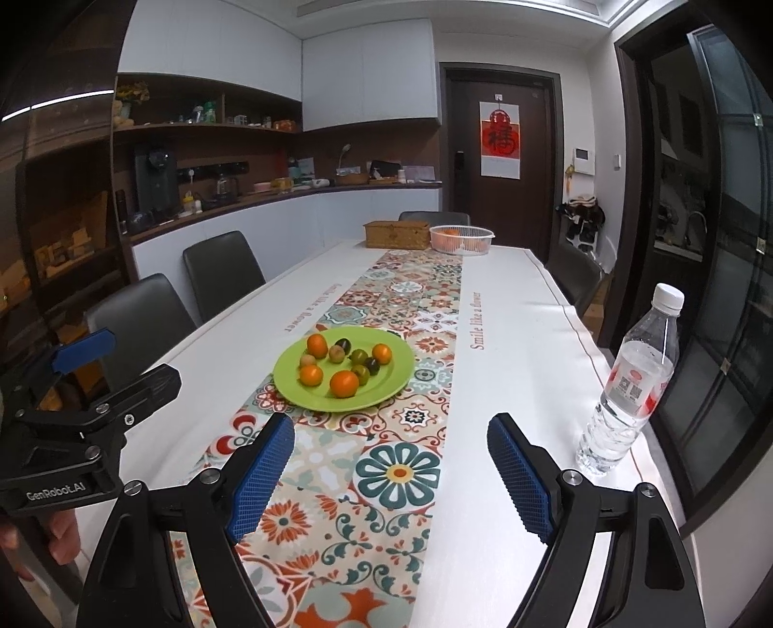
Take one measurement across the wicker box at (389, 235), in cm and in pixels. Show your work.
Real size ≈ 25.6 cm
Edge pixels: (365, 235), (429, 235)
Apparent size = 429 - 365 = 64 px
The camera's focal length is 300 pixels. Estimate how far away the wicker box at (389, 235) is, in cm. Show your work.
Depth = focal length * real size / apparent size = 300 * 25.6 / 64 = 120.0 cm
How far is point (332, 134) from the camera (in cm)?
201.6
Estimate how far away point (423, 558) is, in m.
0.209
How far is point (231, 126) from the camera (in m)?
1.248
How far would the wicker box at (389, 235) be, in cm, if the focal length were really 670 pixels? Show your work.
Depth = focal length * real size / apparent size = 670 * 25.6 / 64 = 268.0 cm
